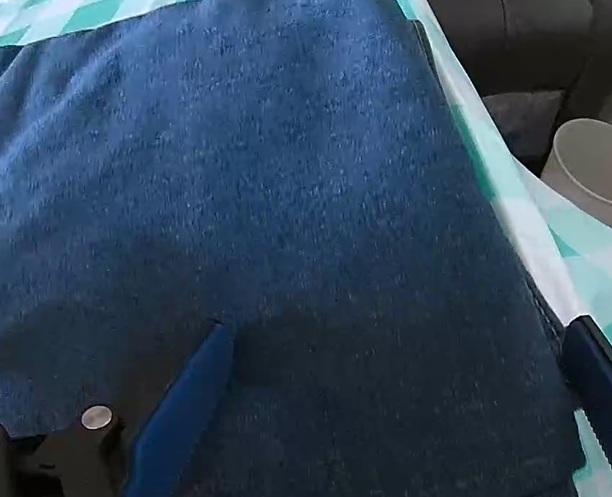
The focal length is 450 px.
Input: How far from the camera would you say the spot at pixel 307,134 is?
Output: 144 mm
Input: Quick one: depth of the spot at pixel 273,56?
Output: 158 mm
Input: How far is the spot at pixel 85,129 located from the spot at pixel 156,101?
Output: 36 mm
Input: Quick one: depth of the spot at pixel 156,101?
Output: 165 mm
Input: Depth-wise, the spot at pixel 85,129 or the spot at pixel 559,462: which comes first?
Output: the spot at pixel 559,462
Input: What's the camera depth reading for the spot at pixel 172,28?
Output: 177 mm
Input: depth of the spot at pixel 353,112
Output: 142 mm
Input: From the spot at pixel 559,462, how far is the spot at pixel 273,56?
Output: 158 mm
